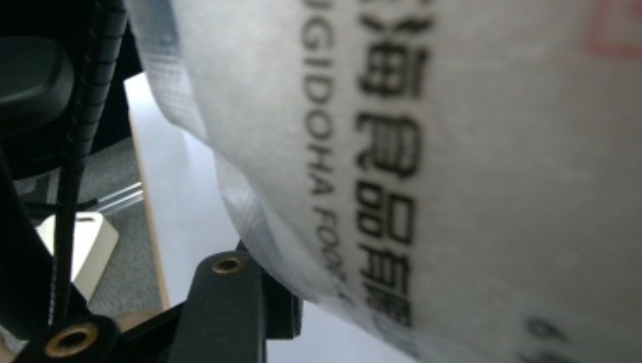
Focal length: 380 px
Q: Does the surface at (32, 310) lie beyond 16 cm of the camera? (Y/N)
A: Y
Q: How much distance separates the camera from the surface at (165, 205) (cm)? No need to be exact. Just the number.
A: 25
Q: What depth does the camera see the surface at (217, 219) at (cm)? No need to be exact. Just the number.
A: 24
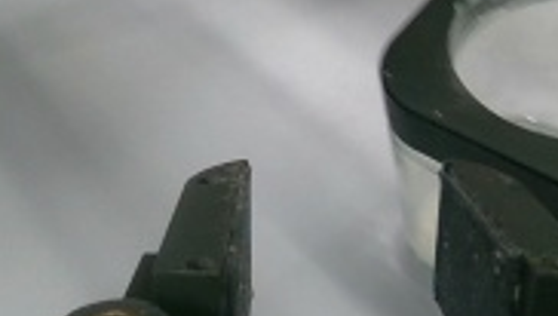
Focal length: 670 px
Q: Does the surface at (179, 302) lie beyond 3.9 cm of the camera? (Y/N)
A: Y
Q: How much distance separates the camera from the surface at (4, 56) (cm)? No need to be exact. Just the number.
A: 33
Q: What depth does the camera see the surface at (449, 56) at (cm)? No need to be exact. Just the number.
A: 15
